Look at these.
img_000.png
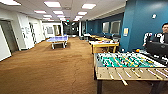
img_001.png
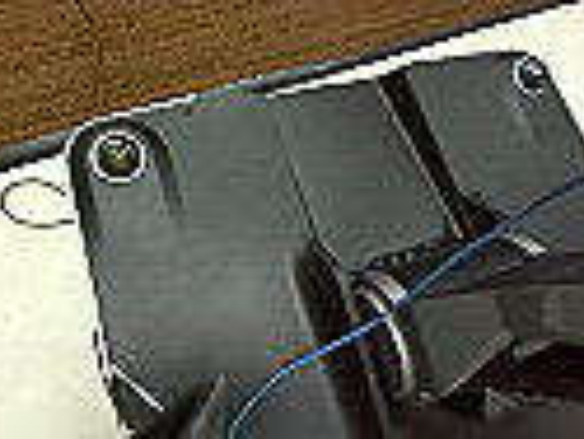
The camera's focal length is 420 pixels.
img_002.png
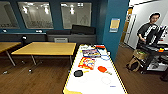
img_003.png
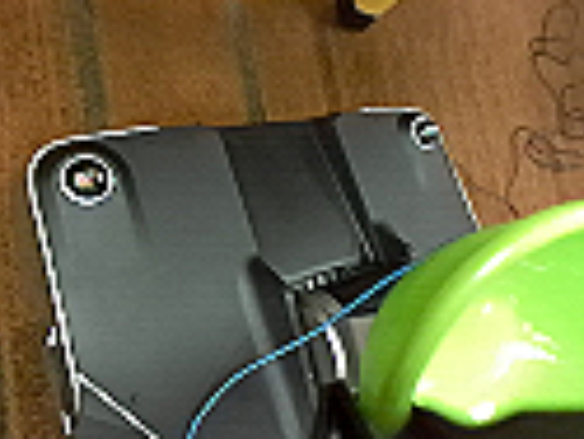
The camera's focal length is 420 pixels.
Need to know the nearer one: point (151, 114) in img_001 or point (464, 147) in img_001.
Point (151, 114) in img_001
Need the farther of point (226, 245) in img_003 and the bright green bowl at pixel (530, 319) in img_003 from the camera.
Point (226, 245) in img_003
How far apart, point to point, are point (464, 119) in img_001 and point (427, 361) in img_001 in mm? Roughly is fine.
Around 341 mm
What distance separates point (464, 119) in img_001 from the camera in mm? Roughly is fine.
Around 546 mm
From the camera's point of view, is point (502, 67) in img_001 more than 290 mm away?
Yes
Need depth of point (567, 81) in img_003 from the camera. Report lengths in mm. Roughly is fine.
Around 1609 mm
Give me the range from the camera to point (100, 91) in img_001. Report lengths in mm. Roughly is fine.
Around 704 mm
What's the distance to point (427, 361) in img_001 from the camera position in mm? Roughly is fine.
Around 333 mm
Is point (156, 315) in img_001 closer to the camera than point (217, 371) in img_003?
Yes
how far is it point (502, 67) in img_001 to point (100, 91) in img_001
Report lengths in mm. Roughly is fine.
Around 619 mm
